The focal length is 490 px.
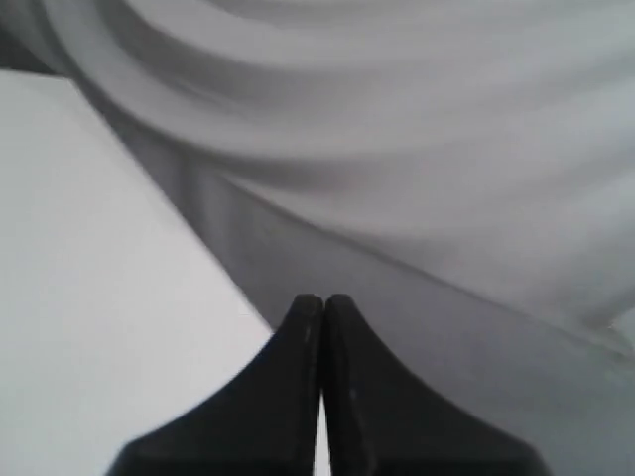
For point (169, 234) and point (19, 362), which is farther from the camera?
point (169, 234)

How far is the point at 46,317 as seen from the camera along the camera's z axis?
52.8 cm

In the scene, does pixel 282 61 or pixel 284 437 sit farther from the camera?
pixel 282 61

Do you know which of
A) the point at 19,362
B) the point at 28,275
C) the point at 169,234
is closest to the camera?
the point at 19,362

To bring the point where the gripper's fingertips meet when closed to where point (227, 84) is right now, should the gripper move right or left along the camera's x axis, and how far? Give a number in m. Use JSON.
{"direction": "left", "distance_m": 0.106}

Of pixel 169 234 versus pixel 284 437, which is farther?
pixel 169 234

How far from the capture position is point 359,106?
22.20 inches

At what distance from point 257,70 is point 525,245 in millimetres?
426

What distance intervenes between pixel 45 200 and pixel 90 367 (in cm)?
23.9

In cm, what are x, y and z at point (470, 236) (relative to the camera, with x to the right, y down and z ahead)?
(19.9, 2.4, 63.4)

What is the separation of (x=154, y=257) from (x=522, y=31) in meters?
0.523

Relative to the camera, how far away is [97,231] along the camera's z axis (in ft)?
2.126

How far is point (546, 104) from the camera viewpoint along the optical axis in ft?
1.779

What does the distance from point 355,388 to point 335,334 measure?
0.021 m

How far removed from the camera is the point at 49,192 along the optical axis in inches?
25.18

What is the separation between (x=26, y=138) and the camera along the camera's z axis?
0.673 m

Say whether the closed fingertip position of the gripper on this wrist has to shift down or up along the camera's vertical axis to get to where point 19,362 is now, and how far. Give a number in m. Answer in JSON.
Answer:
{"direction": "down", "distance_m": 0.107}

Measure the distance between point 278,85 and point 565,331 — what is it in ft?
2.197

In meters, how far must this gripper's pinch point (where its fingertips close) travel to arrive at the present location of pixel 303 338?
0.031

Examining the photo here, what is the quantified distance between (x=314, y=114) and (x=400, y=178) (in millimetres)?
130

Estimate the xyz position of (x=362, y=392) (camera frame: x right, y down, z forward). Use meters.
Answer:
(0.007, 0.026, 0.073)

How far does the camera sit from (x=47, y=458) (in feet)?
1.426

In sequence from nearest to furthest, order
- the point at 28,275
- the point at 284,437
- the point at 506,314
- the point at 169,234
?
the point at 284,437 → the point at 28,275 → the point at 169,234 → the point at 506,314

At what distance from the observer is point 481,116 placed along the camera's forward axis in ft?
1.816

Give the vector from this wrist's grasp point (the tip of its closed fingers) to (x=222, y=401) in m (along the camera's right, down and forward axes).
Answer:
(-0.015, -0.008, -0.050)

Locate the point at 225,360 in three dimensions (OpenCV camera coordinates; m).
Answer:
(-0.112, 0.176, 0.608)

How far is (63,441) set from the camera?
452mm
